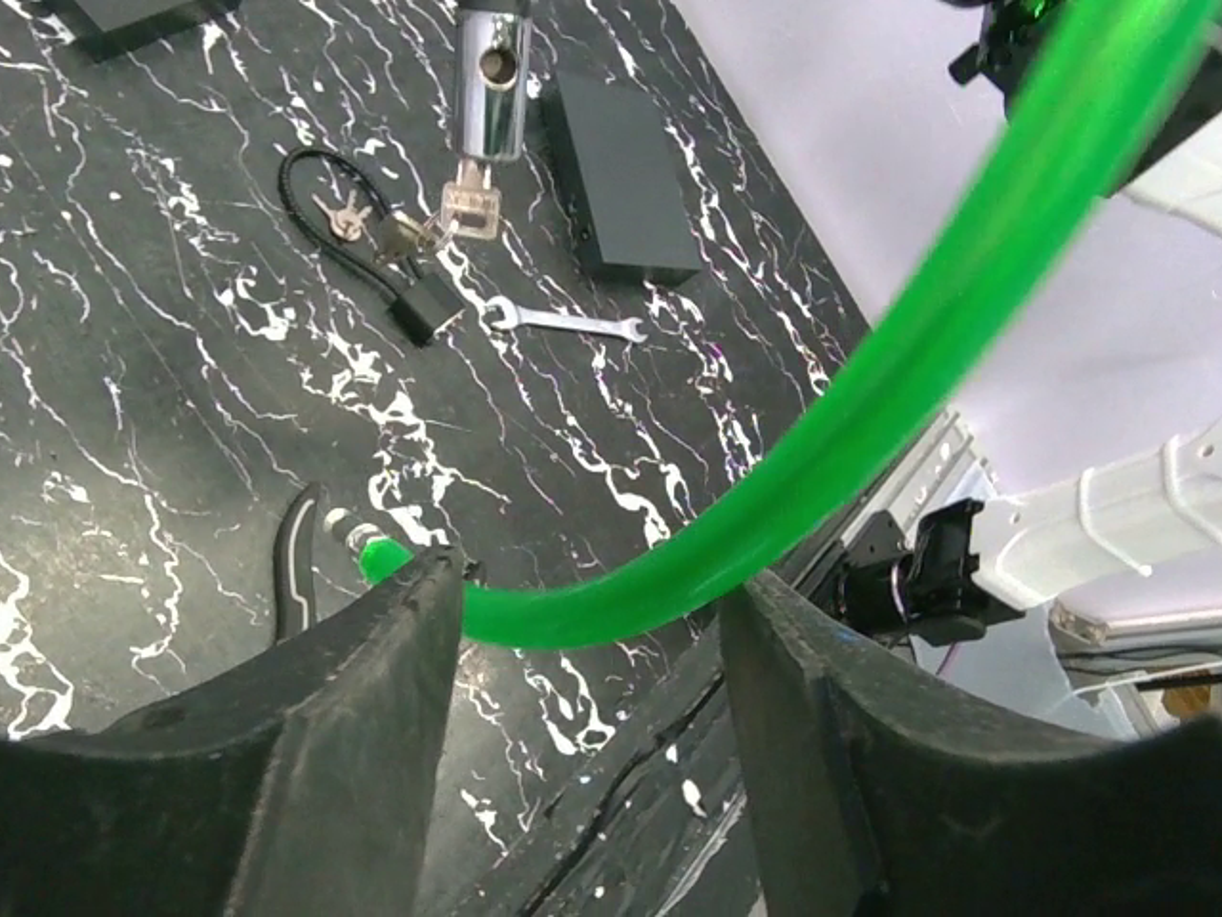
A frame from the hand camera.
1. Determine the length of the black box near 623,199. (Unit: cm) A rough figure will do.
17
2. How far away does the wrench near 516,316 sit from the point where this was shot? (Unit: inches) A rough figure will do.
22
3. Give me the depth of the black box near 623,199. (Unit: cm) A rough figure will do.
63
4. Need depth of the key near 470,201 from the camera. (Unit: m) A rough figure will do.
0.27
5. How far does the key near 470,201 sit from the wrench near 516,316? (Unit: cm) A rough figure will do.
30
